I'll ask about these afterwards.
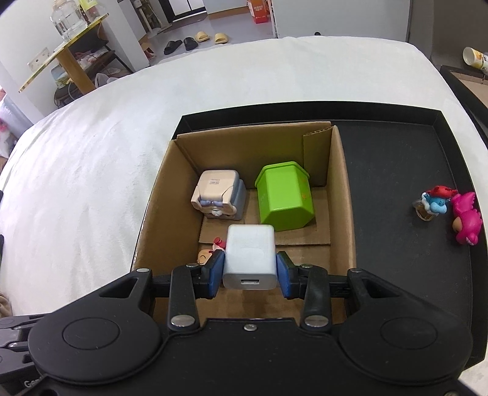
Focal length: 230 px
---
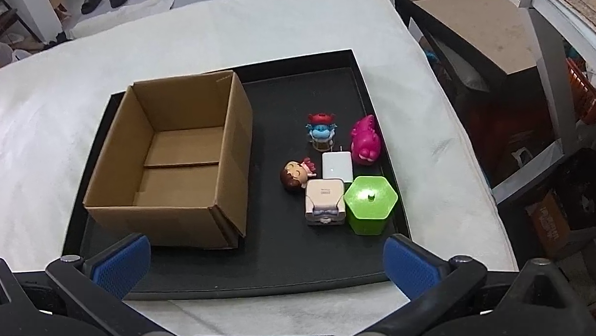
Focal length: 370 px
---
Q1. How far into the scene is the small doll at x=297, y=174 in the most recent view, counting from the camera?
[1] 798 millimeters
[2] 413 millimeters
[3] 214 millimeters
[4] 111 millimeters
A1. 2

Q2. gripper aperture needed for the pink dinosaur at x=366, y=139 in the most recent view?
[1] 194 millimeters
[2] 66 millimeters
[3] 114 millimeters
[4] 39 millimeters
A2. 4

